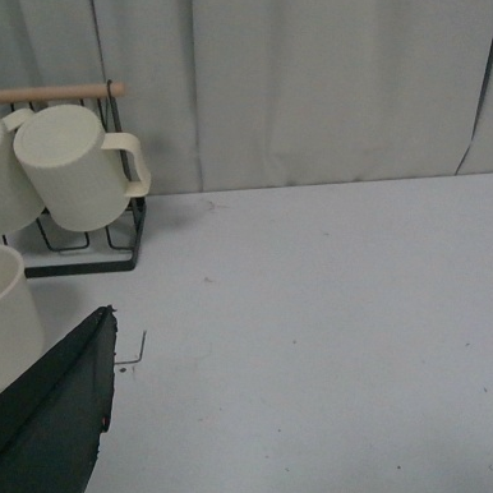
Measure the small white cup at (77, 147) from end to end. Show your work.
Actual size ≈ 11.7 cm
Opposite edges: (53, 108), (118, 216)
Apparent size = √((118 − 53)² + (216 − 108)²) = 126 px
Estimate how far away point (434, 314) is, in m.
0.469
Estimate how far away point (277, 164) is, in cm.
64.2
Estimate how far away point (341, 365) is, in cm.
41.8
